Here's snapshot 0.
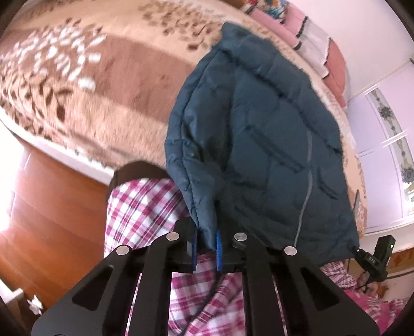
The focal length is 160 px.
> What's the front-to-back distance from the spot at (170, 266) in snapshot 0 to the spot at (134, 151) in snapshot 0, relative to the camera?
0.121 m
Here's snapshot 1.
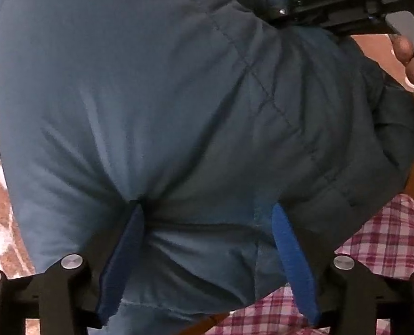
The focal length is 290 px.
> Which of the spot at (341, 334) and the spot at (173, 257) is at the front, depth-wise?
The spot at (341, 334)
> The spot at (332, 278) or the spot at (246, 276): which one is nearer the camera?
The spot at (332, 278)
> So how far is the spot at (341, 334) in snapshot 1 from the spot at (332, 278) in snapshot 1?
0.023 m
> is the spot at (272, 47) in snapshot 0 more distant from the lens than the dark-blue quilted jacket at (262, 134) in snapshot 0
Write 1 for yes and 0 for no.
1
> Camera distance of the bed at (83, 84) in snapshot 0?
0.155 m
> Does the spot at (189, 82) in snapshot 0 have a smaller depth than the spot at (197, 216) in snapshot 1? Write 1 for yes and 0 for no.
0
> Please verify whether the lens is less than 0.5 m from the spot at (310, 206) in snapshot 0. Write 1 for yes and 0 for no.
1
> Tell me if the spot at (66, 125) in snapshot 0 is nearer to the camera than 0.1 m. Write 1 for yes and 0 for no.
0
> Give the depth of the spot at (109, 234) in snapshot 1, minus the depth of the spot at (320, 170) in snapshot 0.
-0.196 m
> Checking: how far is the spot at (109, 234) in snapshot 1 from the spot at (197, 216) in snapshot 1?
0.039 m
